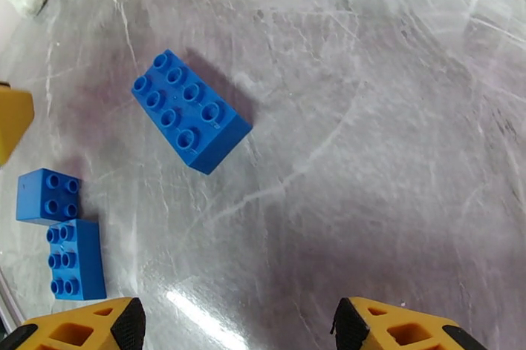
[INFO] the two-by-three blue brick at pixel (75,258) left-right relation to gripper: left
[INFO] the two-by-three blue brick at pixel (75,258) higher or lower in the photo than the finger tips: higher
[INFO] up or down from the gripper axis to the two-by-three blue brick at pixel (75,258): down
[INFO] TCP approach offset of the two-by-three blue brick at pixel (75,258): 0.053 meters
